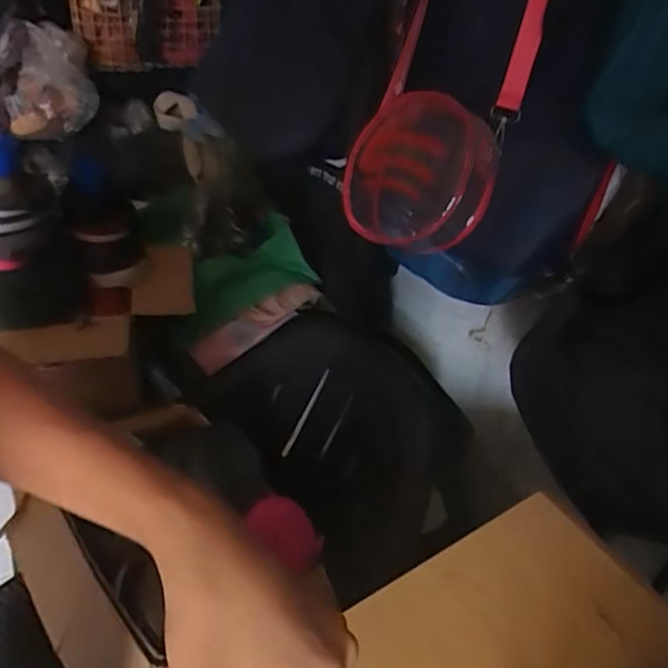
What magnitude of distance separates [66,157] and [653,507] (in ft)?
4.325

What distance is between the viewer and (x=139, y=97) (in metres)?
1.389

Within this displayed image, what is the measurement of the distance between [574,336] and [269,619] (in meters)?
0.511

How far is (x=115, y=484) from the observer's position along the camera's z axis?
0.270 meters

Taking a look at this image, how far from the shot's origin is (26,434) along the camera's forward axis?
0.289 m

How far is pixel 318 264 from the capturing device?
47.90 inches

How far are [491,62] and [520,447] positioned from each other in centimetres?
65.2

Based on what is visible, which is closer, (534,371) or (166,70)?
(534,371)

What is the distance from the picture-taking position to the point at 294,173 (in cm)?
124.1

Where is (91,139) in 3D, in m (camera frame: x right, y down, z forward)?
(-0.549, -0.441, 1.351)

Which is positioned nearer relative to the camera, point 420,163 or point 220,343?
point 420,163

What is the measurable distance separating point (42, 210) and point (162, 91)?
0.607 metres

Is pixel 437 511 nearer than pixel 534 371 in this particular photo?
No

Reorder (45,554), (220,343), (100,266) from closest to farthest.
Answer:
(45,554) → (100,266) → (220,343)

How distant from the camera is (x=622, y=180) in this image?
29.12 inches

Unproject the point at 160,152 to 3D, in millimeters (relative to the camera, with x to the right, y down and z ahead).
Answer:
(-399, -417, 1373)

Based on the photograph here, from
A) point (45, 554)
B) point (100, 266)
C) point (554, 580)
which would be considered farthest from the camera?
point (100, 266)

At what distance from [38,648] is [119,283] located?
2.018ft

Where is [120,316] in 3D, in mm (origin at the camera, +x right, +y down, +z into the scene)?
(-374, -32, 1045)

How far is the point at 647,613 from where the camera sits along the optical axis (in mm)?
682

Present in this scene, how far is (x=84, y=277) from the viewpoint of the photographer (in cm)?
104.5

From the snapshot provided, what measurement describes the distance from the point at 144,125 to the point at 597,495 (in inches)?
47.47

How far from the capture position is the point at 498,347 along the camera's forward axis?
1030 mm
